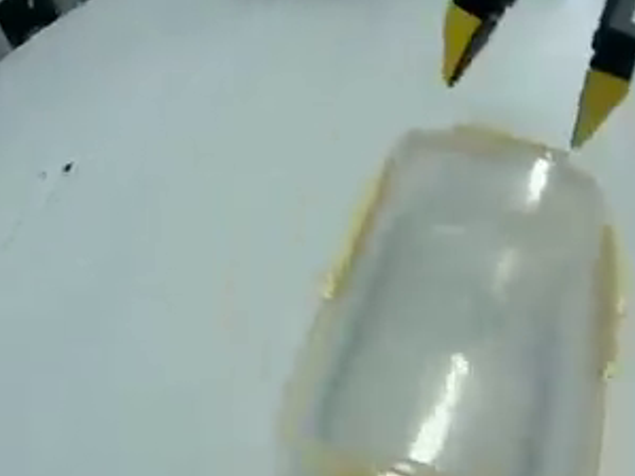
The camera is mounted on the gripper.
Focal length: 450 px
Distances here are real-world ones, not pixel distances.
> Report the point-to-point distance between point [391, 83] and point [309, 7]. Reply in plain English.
23.6 centimetres or so.
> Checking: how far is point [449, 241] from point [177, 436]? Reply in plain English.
Best guess: 19.0 centimetres.
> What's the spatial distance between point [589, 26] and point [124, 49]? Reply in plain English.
Somewhere around 62.3 centimetres.
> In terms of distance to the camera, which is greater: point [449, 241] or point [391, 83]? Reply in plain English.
It would be point [391, 83].
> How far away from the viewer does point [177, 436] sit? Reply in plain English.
I'd estimate 20.5 centimetres.
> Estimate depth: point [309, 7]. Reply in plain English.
I'd estimate 53.6 centimetres.
